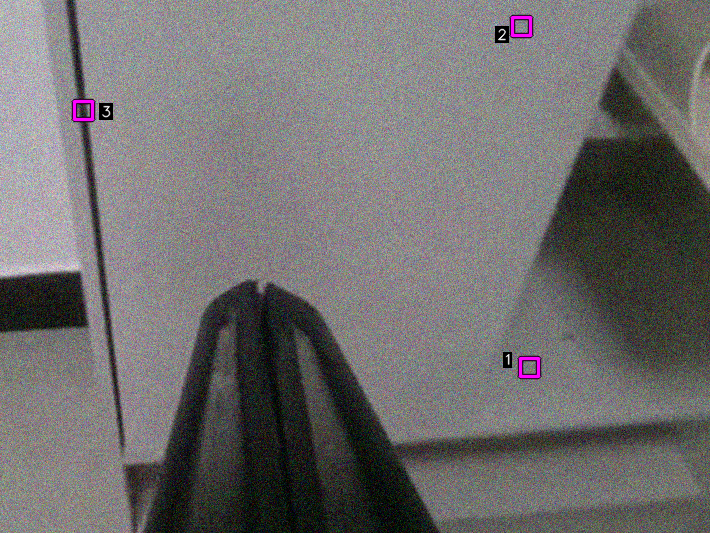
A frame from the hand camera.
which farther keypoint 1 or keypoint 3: keypoint 1
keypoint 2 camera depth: 41.8 centimeters
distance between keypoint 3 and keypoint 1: 45.1 centimeters
